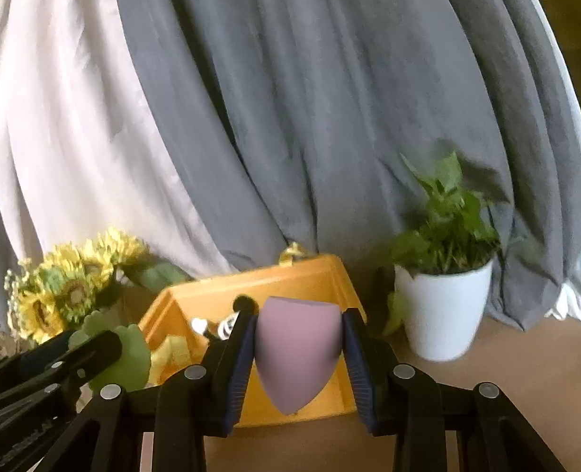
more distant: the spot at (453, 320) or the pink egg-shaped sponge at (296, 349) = The spot at (453, 320).
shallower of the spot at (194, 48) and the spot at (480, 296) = The spot at (480, 296).
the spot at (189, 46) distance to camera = 14 inches.
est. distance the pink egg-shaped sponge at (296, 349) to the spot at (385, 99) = 16 inches.
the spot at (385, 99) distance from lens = 16 inches.
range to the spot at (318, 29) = 12 inches.
